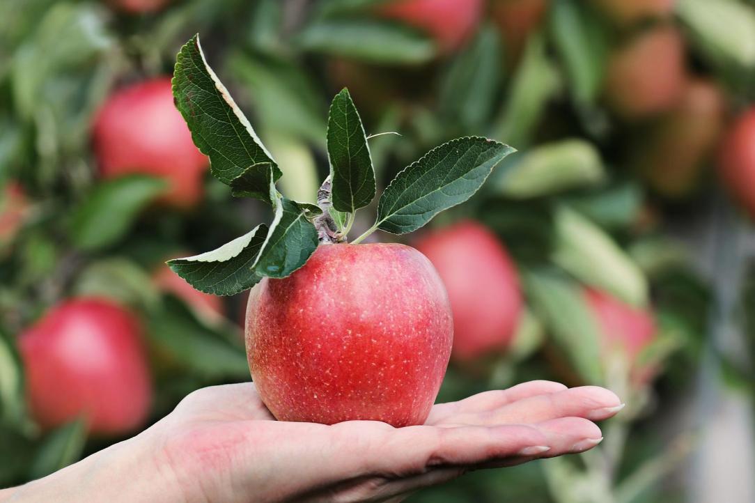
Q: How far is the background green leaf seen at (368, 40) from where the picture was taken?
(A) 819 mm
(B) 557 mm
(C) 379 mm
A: A
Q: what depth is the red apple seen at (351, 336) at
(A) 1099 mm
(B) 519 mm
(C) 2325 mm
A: B
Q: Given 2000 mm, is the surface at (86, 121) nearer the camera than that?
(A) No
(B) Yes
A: B
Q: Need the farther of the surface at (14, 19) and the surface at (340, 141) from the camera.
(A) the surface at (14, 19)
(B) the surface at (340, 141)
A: A
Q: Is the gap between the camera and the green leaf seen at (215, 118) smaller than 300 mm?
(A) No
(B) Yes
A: A
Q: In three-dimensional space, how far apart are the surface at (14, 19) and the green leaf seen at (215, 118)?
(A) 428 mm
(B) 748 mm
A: A
